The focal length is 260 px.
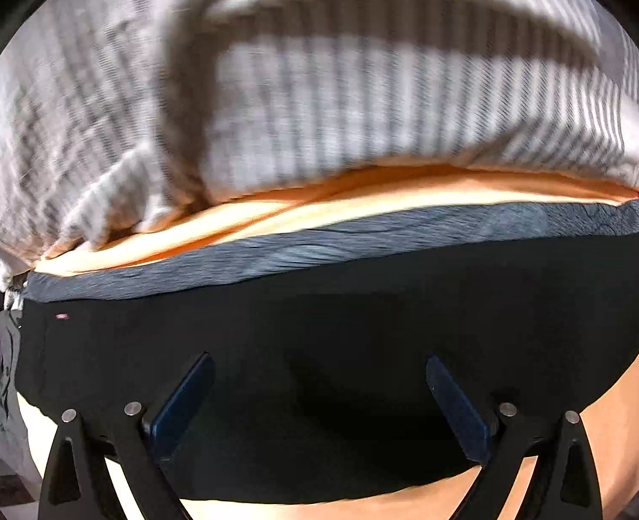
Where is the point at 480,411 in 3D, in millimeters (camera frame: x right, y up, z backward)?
(51, -46, -61)

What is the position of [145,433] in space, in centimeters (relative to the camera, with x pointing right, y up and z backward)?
(-5.5, -5.3, -5.4)

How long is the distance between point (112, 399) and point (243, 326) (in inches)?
6.18

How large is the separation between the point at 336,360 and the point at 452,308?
0.081m

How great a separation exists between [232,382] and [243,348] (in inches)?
0.98

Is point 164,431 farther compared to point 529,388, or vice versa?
point 529,388

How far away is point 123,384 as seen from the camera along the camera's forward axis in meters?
0.164

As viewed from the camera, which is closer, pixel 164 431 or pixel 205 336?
pixel 164 431

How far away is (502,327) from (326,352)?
0.117m

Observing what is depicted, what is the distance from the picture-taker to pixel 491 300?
0.480ft

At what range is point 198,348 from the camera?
17.2 centimetres

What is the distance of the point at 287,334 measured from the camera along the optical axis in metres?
0.165

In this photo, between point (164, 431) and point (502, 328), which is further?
point (502, 328)

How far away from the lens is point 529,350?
0.123 m

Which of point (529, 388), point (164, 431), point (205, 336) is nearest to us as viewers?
point (164, 431)

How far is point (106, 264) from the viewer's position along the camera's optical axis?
0.186 meters

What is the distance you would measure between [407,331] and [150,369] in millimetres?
201

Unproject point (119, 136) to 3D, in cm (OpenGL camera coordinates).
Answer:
(-12.4, 8.0, -11.4)

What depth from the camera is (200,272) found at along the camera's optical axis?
0.645ft

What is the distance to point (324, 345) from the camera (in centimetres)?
15.7

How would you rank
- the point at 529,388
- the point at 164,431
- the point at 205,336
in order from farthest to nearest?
the point at 205,336
the point at 529,388
the point at 164,431

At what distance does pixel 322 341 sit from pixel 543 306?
161 millimetres

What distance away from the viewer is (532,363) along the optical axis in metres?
0.119
